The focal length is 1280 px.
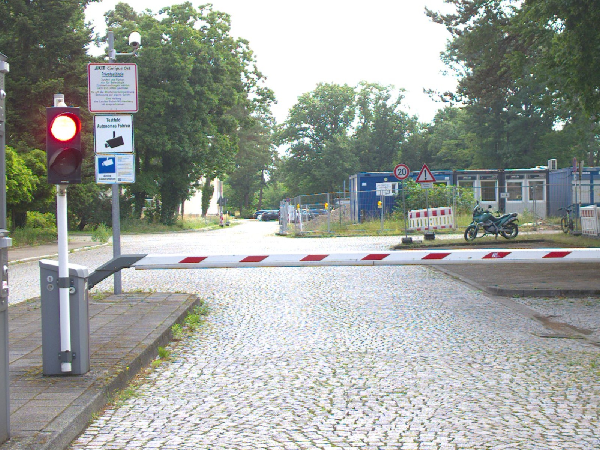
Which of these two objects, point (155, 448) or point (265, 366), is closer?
point (155, 448)

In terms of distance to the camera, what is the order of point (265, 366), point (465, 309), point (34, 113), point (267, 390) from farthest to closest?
point (34, 113) → point (465, 309) → point (265, 366) → point (267, 390)

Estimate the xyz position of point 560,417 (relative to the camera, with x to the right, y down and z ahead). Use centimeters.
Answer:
(183, 134, 902)

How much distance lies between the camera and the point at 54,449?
23.9 ft

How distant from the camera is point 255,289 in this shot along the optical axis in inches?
918

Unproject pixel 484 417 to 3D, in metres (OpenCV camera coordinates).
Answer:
(1.28, 1.33, 8.94)

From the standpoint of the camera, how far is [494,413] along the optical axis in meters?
9.12

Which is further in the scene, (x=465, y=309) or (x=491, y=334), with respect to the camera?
(x=465, y=309)

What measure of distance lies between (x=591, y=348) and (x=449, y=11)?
3976 cm

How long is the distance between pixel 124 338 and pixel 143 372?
2.04 metres

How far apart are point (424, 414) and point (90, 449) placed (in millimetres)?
2477

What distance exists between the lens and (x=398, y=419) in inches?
350

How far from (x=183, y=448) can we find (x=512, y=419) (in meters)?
2.39

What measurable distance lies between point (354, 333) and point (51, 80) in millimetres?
45155

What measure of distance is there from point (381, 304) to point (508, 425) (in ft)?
37.5

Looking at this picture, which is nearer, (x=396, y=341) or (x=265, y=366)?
(x=265, y=366)

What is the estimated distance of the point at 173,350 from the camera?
1266cm

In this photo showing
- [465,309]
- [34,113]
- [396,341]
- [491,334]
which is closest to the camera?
[396,341]

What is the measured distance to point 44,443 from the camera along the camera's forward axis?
749 centimetres

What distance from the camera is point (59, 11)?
200 feet

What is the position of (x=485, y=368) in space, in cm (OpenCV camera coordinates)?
(171, 131, 1185)

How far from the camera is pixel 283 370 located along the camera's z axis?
11.6 meters

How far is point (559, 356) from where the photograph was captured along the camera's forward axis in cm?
1295
